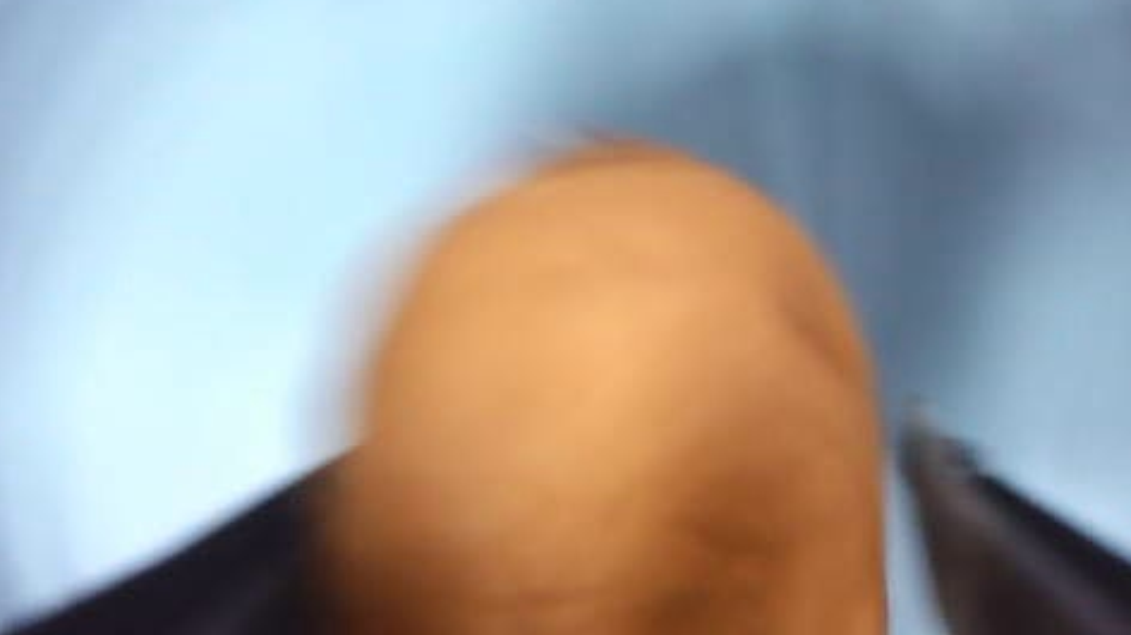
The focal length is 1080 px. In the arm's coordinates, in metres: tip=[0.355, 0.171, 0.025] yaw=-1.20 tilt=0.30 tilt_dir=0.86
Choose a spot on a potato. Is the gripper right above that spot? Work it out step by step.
Potato: pixel (609, 351)
Spot straight below the gripper: (650, 459)
Error right in the image ~ 0.001 m
Error up in the image ~ 0.022 m
Image right, in the arm's axes = (cos(yaw), sin(yaw)) = (cos(-1.20), sin(-1.20)) = (0.362, -0.932)
Image up, in the arm's axes = (-sin(yaw), cos(yaw)) = (0.932, 0.362)
Move = error right * image right + error up * image up = 0.001 * (0.362, -0.932) + 0.022 * (0.932, 0.362) = (0.021, 0.007) m
New position = tip + move = (0.355, 0.171) + (0.021, 0.007) = (0.376, 0.178) m
Length of the move = sqrt(0.021**2 + 0.007**2) = 0.022 m
Lined up (within 0.02 m)? 0.022 >= 0.02, so no
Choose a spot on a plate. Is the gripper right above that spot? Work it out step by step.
Plate: pixel (154, 39)
Spot straight below the gripper: (650, 459)
Error right in the image ~ -0.059 m
Error up in the image ~ 0.051 m
Image right, in the arm's axes = (cos(yaw), sin(yaw)) = (cos(-1.20), sin(-1.20)) = (0.362, -0.932)
Image up, in the arm's axes = (-sin(yaw), cos(yaw)) = (0.932, 0.362)
Move = error right * image right + error up * image up = -0.059 * (0.362, -0.932) + 0.051 * (0.932, 0.362) = (0.026, 0.073) m
New position = tip + move = (0.355, 0.171) + (0.026, 0.073) = (0.381, 0.244) m
Length of the move = sqrt(0.026**2 + 0.073**2) = 0.077 m
Lined up (within 0.02 m)? 0.077 >= 0.02, so no
